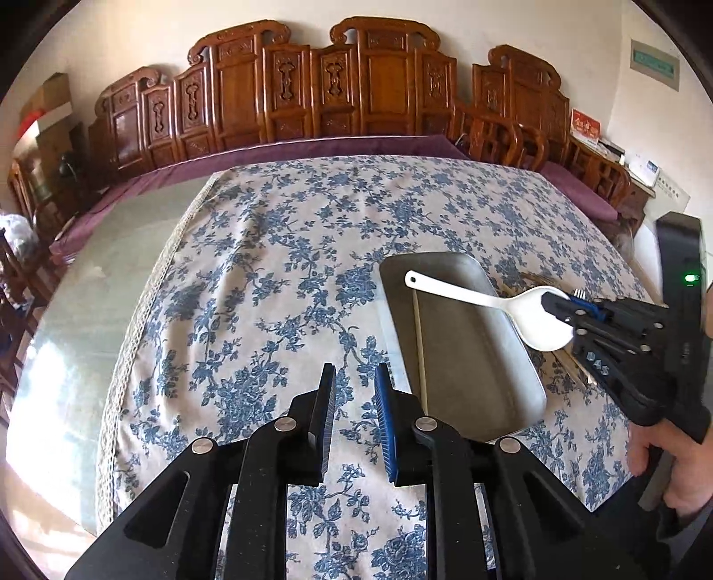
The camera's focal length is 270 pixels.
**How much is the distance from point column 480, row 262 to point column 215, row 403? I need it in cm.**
They're about 38.8cm apart.

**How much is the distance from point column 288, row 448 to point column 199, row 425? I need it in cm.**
They're about 20.8cm apart.

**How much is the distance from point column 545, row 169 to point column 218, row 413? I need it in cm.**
They're about 150.3cm apart.

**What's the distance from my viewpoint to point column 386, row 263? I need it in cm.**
29.4cm from the camera.

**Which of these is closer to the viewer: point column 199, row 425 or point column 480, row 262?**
Pretty sure it's point column 199, row 425.

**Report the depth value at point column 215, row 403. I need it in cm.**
23.8cm from the camera.

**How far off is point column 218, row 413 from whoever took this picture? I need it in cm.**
Approximately 23.0cm.

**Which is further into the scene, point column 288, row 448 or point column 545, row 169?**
Point column 545, row 169 sits farther back.

